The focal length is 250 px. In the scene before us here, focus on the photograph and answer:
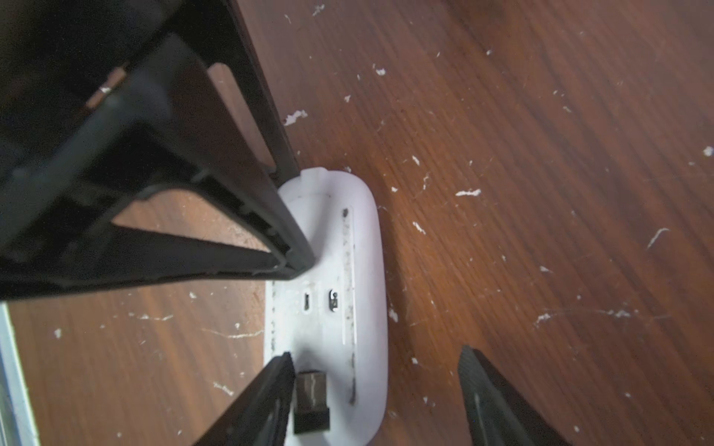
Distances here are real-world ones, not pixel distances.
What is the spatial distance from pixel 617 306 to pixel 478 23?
0.523 ft

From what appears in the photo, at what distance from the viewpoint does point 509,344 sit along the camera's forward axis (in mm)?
120

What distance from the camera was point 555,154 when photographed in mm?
131

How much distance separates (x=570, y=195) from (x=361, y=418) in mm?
139

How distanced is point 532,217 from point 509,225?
1.2 centimetres

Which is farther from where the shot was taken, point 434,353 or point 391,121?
point 391,121

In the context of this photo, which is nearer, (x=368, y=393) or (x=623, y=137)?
(x=368, y=393)

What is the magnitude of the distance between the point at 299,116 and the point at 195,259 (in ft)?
0.334

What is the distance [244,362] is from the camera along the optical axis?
0.427 feet

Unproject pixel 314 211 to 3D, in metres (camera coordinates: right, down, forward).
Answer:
(-0.024, -0.006, 0.113)

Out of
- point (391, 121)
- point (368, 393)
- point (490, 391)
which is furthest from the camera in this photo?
point (391, 121)

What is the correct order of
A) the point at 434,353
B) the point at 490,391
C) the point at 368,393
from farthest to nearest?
1. the point at 434,353
2. the point at 368,393
3. the point at 490,391

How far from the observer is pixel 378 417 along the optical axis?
10.4 cm

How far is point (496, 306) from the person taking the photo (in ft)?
0.402

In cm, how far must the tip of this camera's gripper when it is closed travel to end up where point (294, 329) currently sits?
3.4

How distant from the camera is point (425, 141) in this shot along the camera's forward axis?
0.140 meters

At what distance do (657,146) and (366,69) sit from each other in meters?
0.159

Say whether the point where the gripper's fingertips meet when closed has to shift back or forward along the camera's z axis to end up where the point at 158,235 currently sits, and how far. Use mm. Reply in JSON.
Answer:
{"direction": "back", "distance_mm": 23}

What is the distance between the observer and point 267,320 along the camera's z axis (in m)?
0.110

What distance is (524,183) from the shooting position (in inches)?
5.14

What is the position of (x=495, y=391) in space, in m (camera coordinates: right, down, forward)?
(0.036, 0.044, 0.071)

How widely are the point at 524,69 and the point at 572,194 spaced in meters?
0.070

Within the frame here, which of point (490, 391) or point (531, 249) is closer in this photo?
point (490, 391)

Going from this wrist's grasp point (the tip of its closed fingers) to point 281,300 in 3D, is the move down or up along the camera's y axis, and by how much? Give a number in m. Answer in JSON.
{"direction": "up", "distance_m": 0.020}

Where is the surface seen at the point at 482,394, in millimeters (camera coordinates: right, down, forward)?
(33, 45, 71)

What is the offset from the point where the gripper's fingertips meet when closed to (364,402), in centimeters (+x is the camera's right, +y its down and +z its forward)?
(-0.2, 1.5, 0.3)

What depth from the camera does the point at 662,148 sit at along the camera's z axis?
12.7 centimetres
